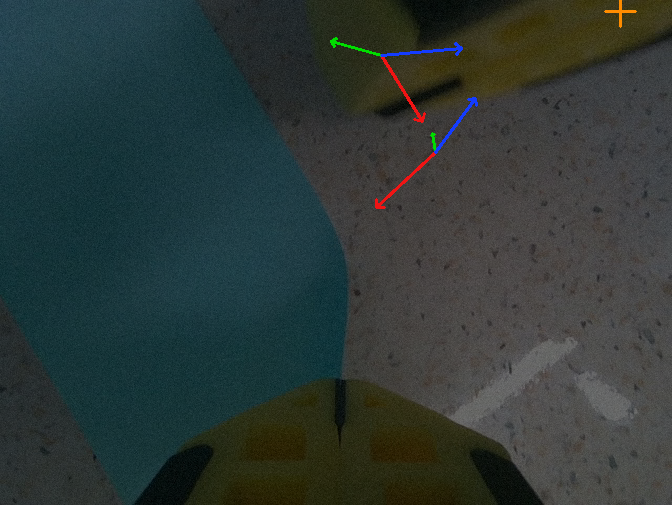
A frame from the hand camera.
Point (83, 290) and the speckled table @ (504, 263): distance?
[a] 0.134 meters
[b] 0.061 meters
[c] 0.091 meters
a
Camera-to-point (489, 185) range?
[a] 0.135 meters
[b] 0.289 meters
a
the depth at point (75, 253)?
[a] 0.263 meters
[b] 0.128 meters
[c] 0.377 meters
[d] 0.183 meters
b
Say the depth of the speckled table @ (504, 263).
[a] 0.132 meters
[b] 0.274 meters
a
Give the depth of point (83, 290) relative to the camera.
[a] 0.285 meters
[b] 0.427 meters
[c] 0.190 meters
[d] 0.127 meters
d
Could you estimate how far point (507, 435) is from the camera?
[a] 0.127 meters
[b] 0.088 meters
a
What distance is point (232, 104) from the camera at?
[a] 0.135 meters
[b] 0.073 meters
a
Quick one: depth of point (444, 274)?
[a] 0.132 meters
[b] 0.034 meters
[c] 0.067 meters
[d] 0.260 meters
a
